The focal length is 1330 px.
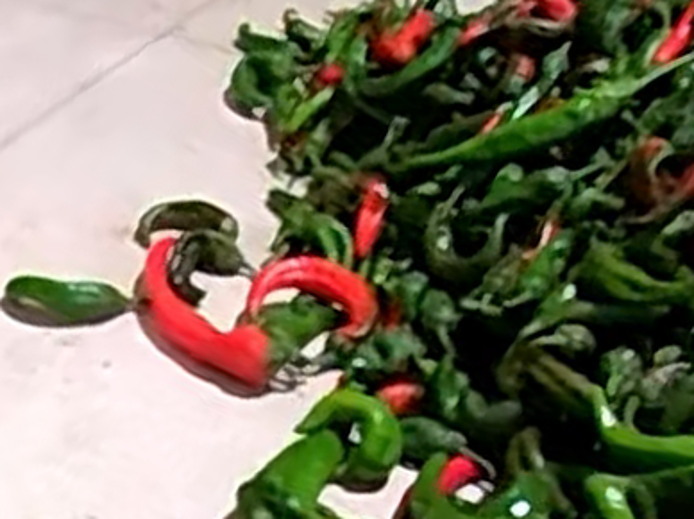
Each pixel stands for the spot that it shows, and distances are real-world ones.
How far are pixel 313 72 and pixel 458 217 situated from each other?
0.943ft

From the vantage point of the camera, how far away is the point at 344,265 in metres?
0.79

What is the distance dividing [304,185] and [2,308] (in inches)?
9.66

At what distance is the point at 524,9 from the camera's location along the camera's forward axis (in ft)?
2.83

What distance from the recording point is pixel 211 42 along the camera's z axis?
115.3 cm

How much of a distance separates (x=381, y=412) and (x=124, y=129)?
38.0cm

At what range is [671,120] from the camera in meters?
0.73

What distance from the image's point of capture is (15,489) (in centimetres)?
62.7

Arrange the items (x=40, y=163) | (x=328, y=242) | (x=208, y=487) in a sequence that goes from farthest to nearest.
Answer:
(x=40, y=163) > (x=328, y=242) > (x=208, y=487)

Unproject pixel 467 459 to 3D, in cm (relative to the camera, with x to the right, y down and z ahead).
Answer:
(6.1, 10.0, 66.9)

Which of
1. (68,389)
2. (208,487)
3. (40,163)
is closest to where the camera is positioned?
(208,487)

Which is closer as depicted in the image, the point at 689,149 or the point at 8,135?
the point at 689,149

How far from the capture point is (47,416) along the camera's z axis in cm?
68.8

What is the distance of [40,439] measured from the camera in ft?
2.20

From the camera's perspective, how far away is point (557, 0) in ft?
2.81

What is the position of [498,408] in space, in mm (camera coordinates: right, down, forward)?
(76, 76, 673)

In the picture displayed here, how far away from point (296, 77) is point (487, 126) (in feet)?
0.86

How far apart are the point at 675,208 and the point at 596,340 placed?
8.4 centimetres

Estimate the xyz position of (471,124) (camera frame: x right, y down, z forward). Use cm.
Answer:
(7.6, -8.3, 82.1)

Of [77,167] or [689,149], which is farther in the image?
[77,167]

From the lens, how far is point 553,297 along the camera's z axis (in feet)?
2.19

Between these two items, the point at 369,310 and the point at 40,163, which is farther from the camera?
the point at 40,163

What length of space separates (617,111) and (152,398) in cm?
30.4
